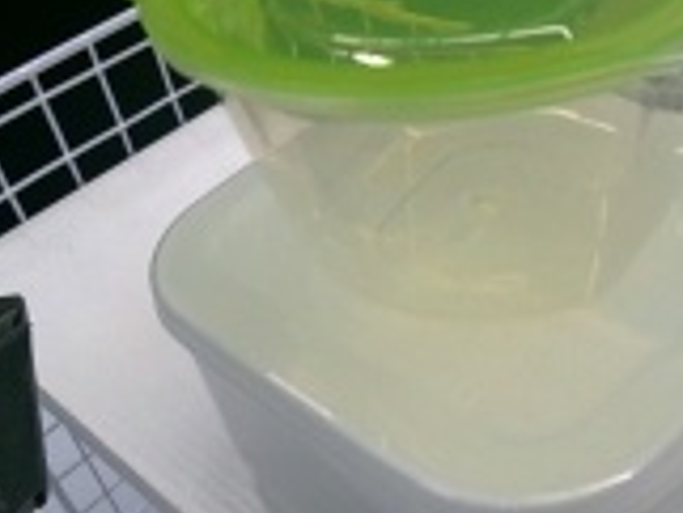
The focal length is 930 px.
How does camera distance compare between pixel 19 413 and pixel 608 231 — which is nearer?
pixel 19 413

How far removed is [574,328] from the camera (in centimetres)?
16.3

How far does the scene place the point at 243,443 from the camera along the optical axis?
0.723 feet

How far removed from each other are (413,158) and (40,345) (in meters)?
0.18

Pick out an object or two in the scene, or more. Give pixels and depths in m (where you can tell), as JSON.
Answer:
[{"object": "larger white lidded container", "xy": [519, 400], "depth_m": 0.153}, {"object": "white wire basket", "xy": [10, 129]}]

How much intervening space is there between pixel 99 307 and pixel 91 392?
0.04 m

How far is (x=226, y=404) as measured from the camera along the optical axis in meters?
0.21

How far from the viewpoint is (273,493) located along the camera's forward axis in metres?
0.23

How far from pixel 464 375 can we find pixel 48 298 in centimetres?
19.0

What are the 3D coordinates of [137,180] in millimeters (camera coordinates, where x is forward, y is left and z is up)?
(358, 77, 29)

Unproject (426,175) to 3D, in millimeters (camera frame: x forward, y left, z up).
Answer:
(157, -15, 14)

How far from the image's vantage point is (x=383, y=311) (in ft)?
0.58

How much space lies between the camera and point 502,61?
121 millimetres

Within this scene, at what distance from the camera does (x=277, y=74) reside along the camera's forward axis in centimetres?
13.2

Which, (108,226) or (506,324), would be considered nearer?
(506,324)

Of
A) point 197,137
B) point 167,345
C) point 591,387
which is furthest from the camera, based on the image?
point 197,137

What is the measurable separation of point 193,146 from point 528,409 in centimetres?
24.6

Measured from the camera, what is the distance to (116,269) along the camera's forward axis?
12.35 inches
